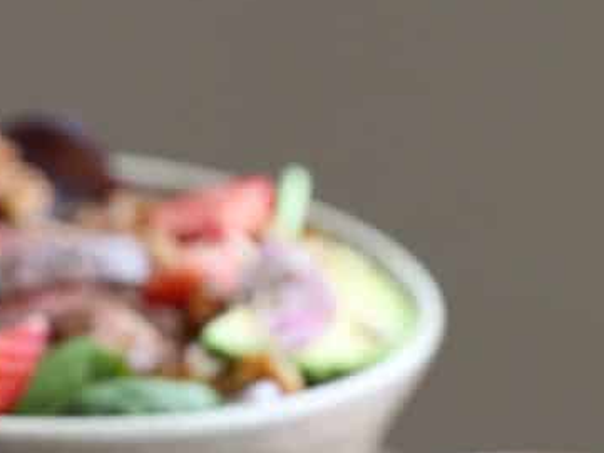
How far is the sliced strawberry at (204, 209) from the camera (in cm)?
91.2
